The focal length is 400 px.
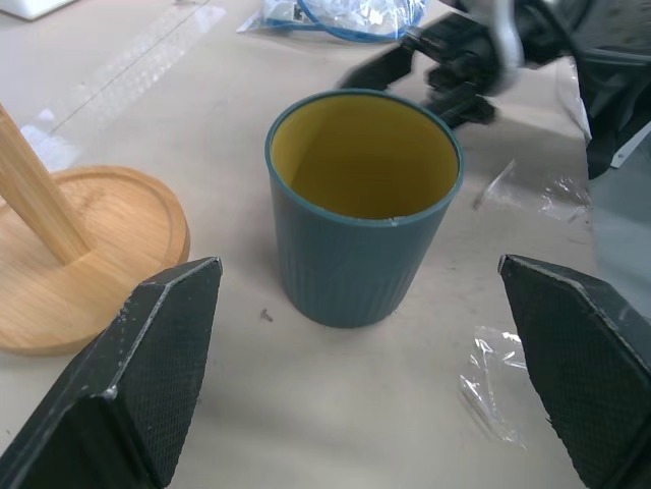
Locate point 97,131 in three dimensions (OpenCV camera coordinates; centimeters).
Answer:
(-17.3, -8.7, 30.1)

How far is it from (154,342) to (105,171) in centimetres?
22.8

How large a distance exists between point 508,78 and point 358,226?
0.16 meters

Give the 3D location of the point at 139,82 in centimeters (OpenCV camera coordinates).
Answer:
(-16.0, -14.1, 34.1)

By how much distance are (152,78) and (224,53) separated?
7.2cm

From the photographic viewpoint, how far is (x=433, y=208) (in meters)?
0.15

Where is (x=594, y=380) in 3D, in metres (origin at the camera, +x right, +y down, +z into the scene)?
(0.044, 0.022, 0.065)

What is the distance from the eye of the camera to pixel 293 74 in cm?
35.7

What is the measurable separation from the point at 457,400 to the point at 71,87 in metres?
0.37

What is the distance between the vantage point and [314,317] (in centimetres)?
20.9

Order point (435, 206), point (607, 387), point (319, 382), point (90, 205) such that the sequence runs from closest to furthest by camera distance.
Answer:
point (607, 387), point (435, 206), point (319, 382), point (90, 205)

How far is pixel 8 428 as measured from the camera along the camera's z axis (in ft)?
0.58

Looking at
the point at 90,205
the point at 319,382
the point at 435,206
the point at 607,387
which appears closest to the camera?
the point at 607,387

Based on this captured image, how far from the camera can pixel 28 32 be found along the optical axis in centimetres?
37.8

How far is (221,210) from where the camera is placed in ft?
0.85

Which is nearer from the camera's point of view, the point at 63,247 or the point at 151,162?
the point at 63,247

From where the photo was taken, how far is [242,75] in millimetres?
353

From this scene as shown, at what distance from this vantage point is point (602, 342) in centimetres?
6.4

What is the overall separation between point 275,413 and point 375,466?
0.05 m

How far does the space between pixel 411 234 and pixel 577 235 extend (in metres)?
0.16

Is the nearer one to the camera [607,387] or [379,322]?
[607,387]

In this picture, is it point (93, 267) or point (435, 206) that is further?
point (93, 267)

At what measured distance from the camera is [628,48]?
23.5cm
